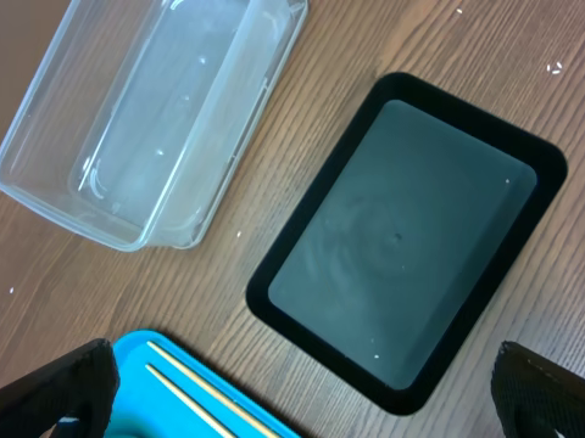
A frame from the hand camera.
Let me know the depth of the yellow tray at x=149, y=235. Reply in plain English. The camera can't see the yellow tray from here.
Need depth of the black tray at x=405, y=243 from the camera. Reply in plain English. The estimated depth of the black tray at x=405, y=243 from the camera is 38.3cm.
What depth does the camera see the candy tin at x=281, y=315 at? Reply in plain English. The camera can't see the candy tin from here.
